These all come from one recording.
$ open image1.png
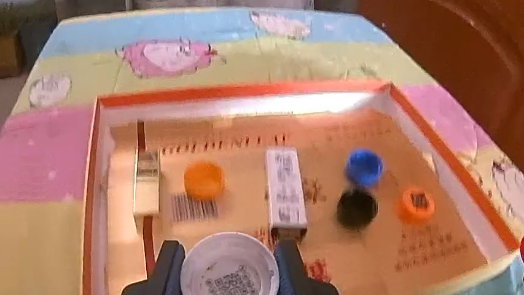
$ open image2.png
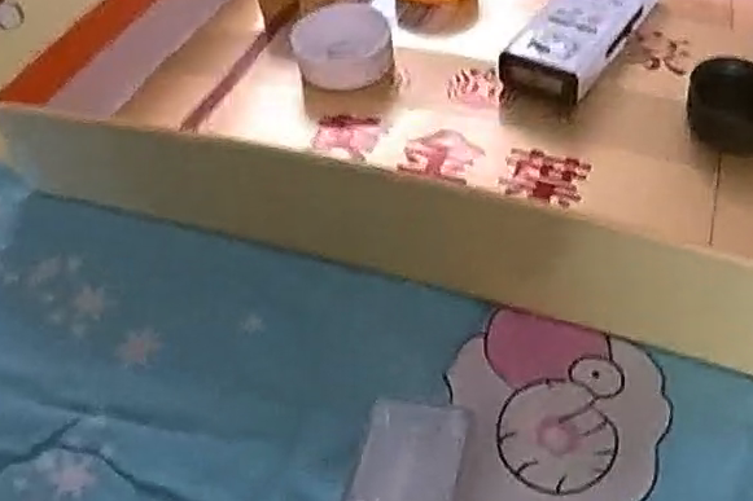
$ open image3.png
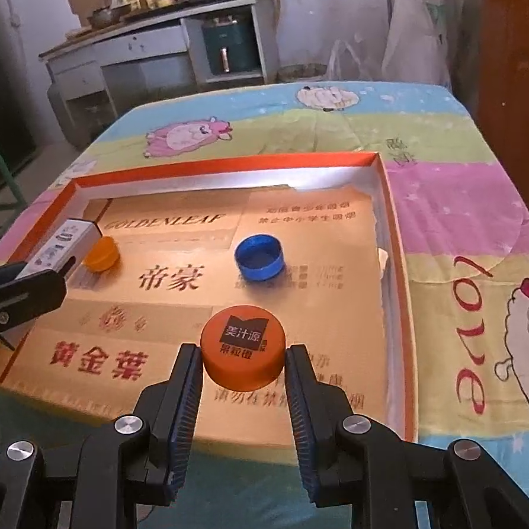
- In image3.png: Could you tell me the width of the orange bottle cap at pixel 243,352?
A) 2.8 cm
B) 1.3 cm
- A
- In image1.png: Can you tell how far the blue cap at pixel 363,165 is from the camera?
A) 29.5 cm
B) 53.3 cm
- A
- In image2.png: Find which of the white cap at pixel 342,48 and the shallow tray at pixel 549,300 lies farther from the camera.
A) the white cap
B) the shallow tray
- A
